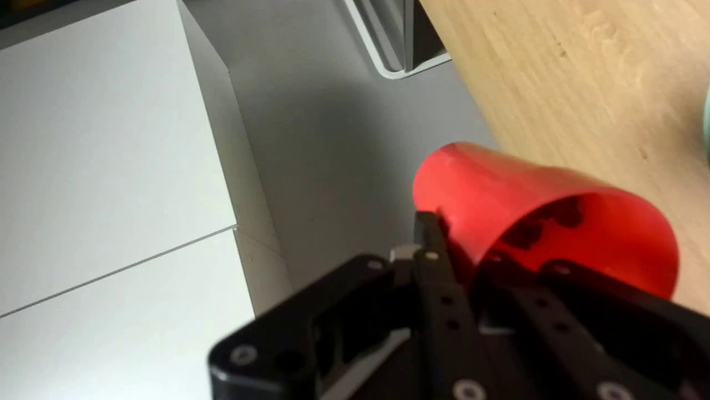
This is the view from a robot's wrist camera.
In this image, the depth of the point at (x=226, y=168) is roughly 98cm.
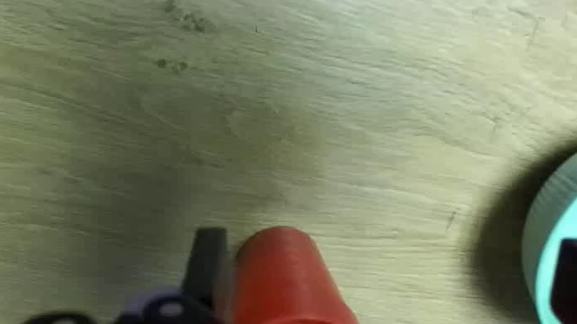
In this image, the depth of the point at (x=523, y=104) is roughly 37cm.
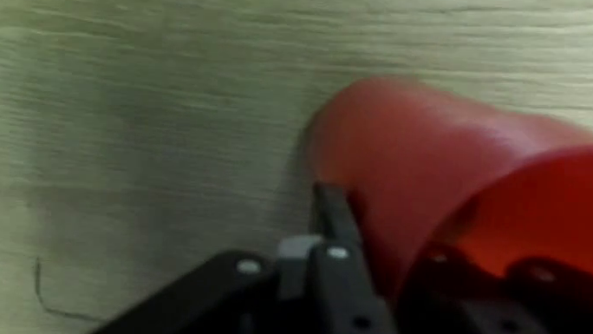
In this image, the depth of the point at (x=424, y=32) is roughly 24cm.
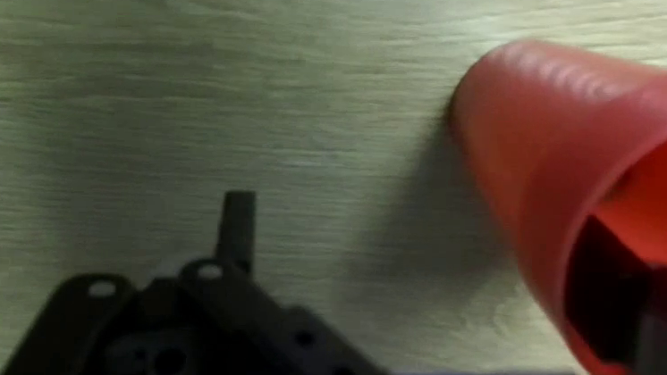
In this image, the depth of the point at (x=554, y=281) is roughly 15cm.
